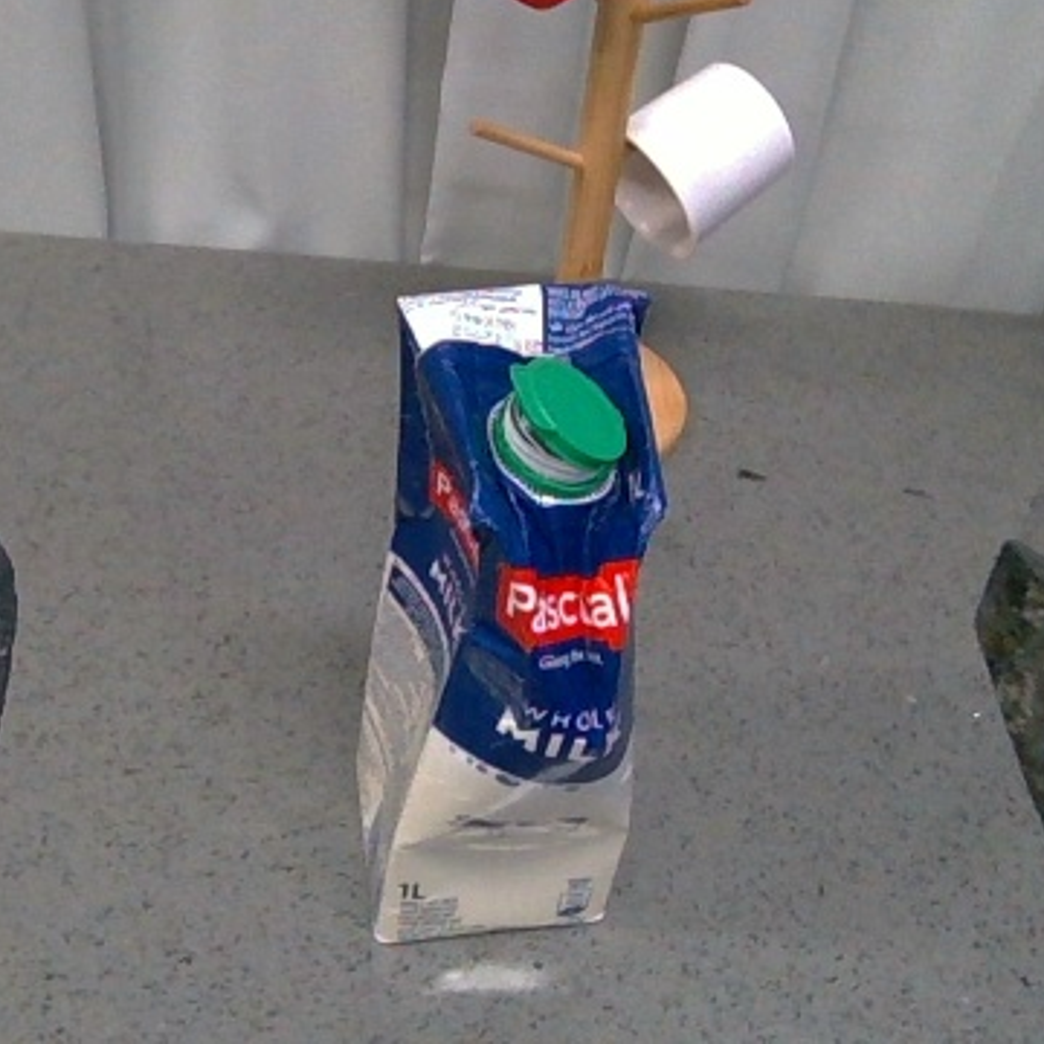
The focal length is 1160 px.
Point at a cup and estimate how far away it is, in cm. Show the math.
Location: (709, 143)
Edge pixels: (624, 215), (766, 92)
Apparent size = √((766 - 624)² + (215 - 92)²) = 188 px
Actual size ≈ 8.7 cm
Distance from the camera = focal length · actual size / apparent size = 1160 · 8.7 / 188 = 53.7 cm
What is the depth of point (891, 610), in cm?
49.7
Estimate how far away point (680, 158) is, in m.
0.515
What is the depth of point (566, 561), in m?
0.268
